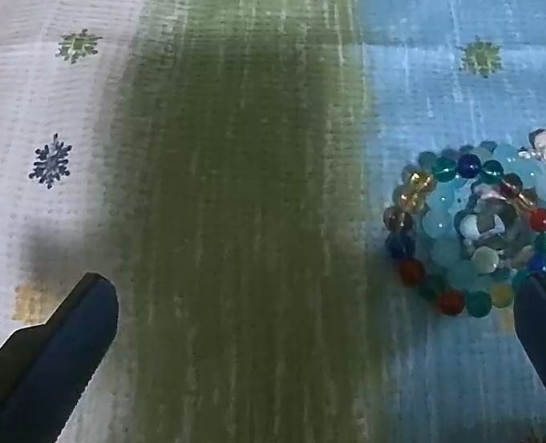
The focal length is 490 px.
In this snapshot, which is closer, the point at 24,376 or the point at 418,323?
the point at 24,376

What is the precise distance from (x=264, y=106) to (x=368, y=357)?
0.348 ft

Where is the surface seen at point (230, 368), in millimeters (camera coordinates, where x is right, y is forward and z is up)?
(-15, 162, -50)

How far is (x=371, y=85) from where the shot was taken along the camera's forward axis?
0.198m

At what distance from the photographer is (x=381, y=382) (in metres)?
0.160

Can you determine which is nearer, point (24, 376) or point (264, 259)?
point (24, 376)

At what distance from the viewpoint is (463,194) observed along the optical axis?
181 millimetres

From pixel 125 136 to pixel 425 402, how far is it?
0.151 meters

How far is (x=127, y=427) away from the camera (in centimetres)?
15.5

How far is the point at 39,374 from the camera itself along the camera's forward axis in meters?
0.080

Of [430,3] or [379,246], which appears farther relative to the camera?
[430,3]

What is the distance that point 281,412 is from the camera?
156 millimetres

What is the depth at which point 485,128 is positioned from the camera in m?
0.189

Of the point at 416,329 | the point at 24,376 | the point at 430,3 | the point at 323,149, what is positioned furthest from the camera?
the point at 430,3

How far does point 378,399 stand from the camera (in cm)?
15.7

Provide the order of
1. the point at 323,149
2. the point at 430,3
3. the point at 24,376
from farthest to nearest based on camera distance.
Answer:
the point at 430,3
the point at 323,149
the point at 24,376

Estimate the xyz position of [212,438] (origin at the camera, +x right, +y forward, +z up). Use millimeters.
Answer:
(-21, 153, -73)

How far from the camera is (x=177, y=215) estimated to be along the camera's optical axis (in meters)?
0.181

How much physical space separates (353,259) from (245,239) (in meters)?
0.039

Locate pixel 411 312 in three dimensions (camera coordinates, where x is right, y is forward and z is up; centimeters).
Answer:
(4.8, 16.8, -3.3)

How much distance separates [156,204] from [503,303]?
134 millimetres

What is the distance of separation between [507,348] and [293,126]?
4.70 inches

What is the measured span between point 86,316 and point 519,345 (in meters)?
0.145
